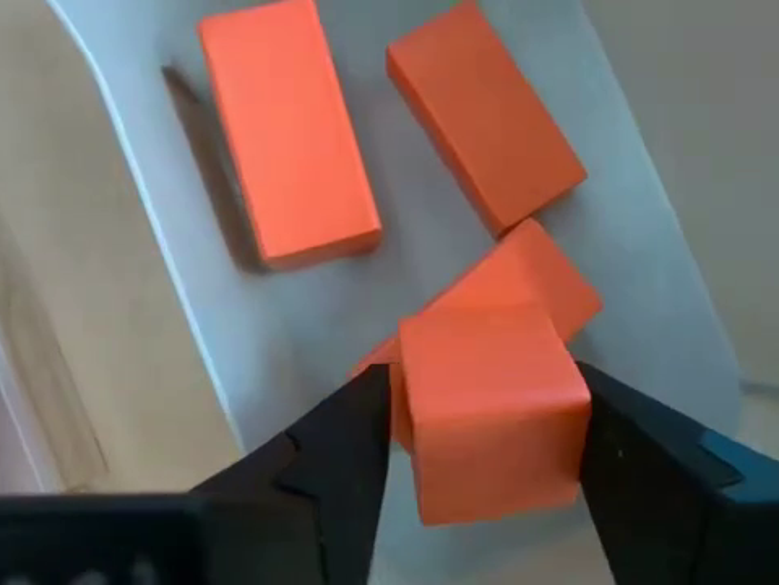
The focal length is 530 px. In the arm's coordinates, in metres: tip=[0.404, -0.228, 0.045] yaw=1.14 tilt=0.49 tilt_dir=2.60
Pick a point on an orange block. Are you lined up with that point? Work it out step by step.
Orange block: at (492, 413)
Spot straight below the gripper: (484, 383)
Gap right in the image ~ -0.002 m
Gap up in the image ~ -0.004 m
Image right, in the arm's axes = (cos(yaw), sin(yaw)) = (cos(1.14), sin(1.14)) = (0.418, 0.909)
Image up, in the arm's axes = (-sin(yaw), cos(yaw)) = (-0.909, 0.418)
Move = gap right * image right + gap up * image up = -0.002 * (0.418, 0.909) + (-0.004) * (-0.909, 0.418) = (0.003, -0.003) m
New position = tip + move = (0.404, -0.228) + (0.003, -0.003) = (0.407, -0.231) m
Length of the move = sqrt(0.003**2 + (-0.003)**2) = 0.004 m
Lined up (within 0.02 m)? 0.004 < 0.02, so yes
